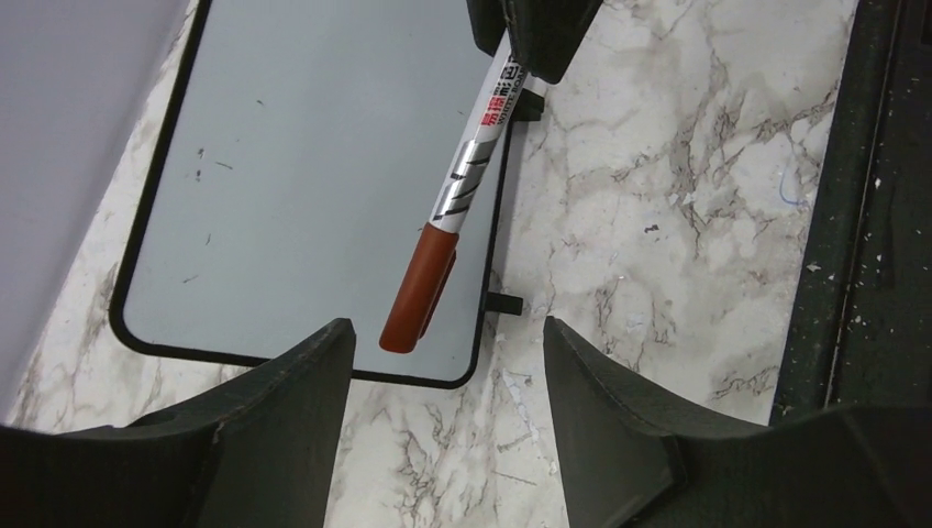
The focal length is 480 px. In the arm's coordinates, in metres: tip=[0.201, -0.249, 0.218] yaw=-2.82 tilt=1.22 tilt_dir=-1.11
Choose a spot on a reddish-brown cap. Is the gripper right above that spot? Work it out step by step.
Reddish-brown cap: pixel (421, 288)
Where the gripper would land: (567, 382)
Offset right in the image ≈ -0.002 m
Offset up in the image ≈ 0.010 m
Image right, in the arm's axes = (cos(yaw), sin(yaw)) = (cos(-2.82), sin(-2.82)) = (-0.949, -0.316)
Image up, in the arm's axes = (-sin(yaw), cos(yaw)) = (0.316, -0.949)
Move = offset right × image right + offset up × image up = -0.002 × (-0.949, -0.316) + 0.010 × (0.316, -0.949) = (0.005, -0.009) m
Target = tip + move = (0.201, -0.249) + (0.005, -0.009) = (0.206, -0.258) m
Length of the move = √(0.005² + (-0.009)²) = 0.010 m
Lined up (within 0.02 m)? 0.010 < 0.02, so yes
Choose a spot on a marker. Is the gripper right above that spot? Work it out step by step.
Marker: pixel (470, 165)
Where the gripper would land: (567, 382)
Offset right in the image ≈ 0.019 m, ignoring height (the point only appears left of the landing spot because of the viewpoint)
Offset up in the image ≈ 0.040 m
Image right, in the arm's axes = (cos(yaw), sin(yaw)) = (cos(-2.82), sin(-2.82)) = (-0.949, -0.316)
Image up, in the arm's axes = (-sin(yaw), cos(yaw)) = (0.316, -0.949)
Move = offset right × image right + offset up × image up = 0.019 × (-0.949, -0.316) + 0.040 × (0.316, -0.949) = (-0.005, -0.044) m
Target = tip + move = (0.201, -0.249) + (-0.005, -0.044) = (0.196, -0.293) m
Length of the move = √((-0.005)² + (-0.044)²) = 0.044 m
Lined up (within 0.02 m)? 0.044 ≥ 0.02, so no
